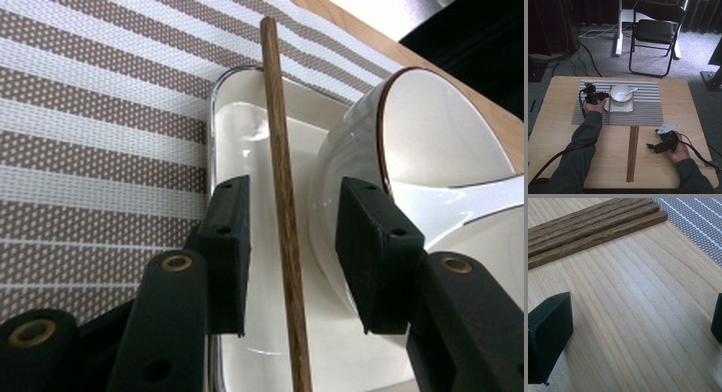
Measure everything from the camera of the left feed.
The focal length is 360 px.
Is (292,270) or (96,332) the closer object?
(96,332)

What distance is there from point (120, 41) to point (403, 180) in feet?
0.475

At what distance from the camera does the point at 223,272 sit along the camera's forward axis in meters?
0.078

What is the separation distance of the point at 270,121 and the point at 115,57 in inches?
2.59

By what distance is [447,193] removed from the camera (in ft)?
0.532

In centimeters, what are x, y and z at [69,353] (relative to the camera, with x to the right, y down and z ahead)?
(-3.1, 2.5, 5.7)

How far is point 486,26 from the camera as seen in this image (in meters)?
1.136

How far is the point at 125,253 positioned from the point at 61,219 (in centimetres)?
2.2

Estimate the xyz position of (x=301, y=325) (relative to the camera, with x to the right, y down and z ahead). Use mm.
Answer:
(14, 45, 122)

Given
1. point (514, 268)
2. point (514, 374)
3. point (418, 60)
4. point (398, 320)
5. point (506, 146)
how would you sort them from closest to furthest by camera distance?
point (514, 374)
point (398, 320)
point (514, 268)
point (418, 60)
point (506, 146)

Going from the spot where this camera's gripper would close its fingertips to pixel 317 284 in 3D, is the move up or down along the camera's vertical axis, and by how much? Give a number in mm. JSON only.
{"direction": "down", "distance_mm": 32}

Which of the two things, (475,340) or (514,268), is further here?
(514,268)

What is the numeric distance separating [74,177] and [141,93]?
0.044 metres

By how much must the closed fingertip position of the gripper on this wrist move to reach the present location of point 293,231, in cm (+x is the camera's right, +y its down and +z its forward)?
(0.2, 0.5, 1.6)

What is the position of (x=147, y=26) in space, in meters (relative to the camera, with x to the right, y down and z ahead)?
(-0.049, -0.073, 0.152)

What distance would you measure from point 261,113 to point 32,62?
94mm

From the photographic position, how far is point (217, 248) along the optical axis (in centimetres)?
7.7

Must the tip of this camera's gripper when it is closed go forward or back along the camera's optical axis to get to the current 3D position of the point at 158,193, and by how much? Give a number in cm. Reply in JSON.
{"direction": "forward", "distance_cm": 1.8}

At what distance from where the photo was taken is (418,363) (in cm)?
7.2

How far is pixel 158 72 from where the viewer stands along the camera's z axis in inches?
5.81

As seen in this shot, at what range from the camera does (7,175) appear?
0.105 meters

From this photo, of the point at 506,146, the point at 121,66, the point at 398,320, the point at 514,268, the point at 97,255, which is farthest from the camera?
the point at 506,146

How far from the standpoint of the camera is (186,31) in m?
0.163

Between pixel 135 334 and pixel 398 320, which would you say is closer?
pixel 135 334

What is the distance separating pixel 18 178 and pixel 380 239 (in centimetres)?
10.5

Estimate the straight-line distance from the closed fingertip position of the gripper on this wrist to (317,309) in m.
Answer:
0.061

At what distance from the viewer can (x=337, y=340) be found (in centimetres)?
15.7
